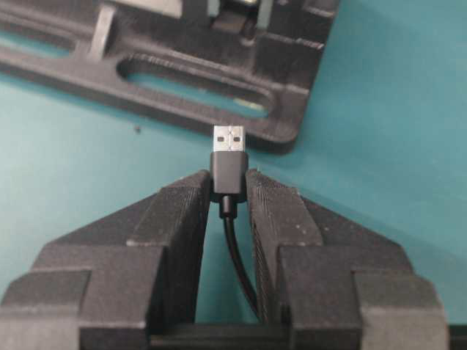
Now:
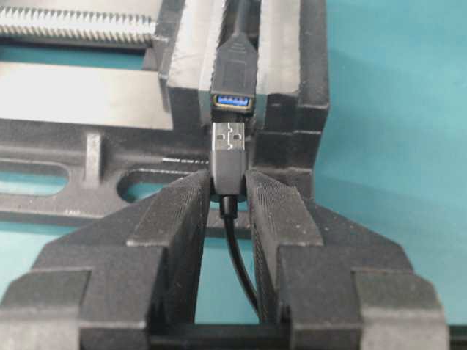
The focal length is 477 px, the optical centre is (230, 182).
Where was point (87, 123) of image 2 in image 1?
out of view
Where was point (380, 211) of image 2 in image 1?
[370, 148]
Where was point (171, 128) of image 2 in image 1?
[179, 15]
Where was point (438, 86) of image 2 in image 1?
[463, 56]
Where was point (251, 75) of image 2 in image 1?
out of view
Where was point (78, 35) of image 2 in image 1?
out of view
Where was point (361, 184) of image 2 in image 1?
[358, 121]
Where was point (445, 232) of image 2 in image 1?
[431, 180]
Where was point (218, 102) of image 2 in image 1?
out of view
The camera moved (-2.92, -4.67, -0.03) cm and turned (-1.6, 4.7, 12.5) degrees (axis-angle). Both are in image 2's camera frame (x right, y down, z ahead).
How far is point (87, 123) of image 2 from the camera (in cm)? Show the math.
In image 1: out of view, so can't triangulate
Estimated depth: about 20.1 cm
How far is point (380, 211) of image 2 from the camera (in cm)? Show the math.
In image 1: (370, 148)
Lens distortion: small
With the camera's turn undone = (370, 148) rotated by (1.6, -4.7, -12.5) degrees = (317, 111)
Disparity in y = 111 - 211 = -100 px
Pixels from centre = 111 - 182 = -71 px
Depth = (focal length * move down - pixels from centre * move ahead) / disparity = (477 * (-4.67) - (-71) * (-0.03)) / (-100) = (-2227.59 - 2.13) / (-100) = -2229.72 / (-100) = 22.3 cm
